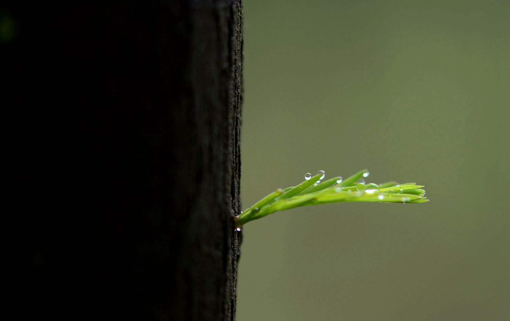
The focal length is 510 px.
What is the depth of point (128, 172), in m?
0.08
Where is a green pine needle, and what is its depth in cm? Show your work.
Position in the image: (332, 195)
Edges: (235, 217), (422, 186)
Size in pixels = √((422 − 235)² + (217 − 186)²) = 190 px
Actual size ≈ 4.0 cm
Distance = focal length × actual size / size in pixels = 510 × 4.0 / 190 = 10.7 cm
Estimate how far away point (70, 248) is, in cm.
8.2
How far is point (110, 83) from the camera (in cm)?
8.2
